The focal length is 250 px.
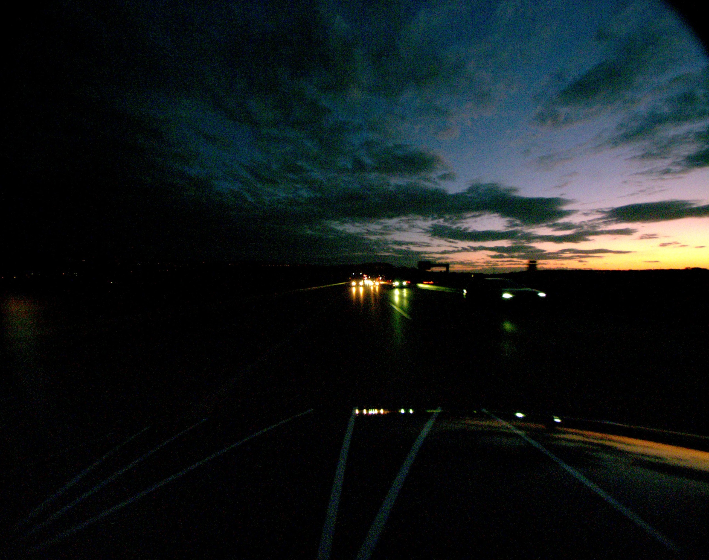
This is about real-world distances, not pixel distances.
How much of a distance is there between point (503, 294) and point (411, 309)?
5.00 m

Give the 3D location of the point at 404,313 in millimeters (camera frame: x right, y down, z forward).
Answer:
(2292, 1466, 11756)

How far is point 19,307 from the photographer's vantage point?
20984 mm

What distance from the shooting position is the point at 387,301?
61.2 feet

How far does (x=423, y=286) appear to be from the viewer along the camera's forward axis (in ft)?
127

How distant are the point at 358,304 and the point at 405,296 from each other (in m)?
7.71

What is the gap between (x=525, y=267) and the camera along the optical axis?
4429cm

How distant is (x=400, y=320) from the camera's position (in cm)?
999

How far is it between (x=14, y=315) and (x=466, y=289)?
3344 centimetres

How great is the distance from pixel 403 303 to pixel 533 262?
39.9m

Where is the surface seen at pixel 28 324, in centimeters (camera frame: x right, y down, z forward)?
(-2128, 272, 1620)

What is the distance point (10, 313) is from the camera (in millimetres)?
19354

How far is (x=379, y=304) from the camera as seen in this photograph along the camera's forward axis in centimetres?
1654

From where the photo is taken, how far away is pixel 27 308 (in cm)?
2064

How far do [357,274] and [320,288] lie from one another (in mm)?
26048

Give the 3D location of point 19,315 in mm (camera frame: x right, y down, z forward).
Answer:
(-26115, 2522, 19308)

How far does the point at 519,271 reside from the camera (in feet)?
147
